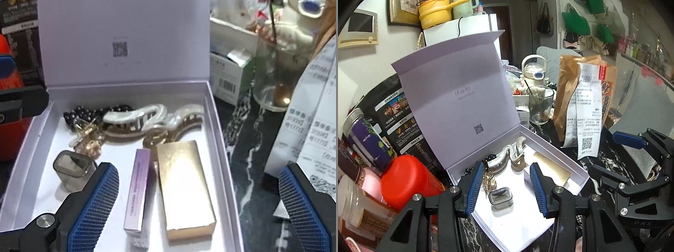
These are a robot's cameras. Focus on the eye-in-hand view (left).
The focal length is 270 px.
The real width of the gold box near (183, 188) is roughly 0.04 m.
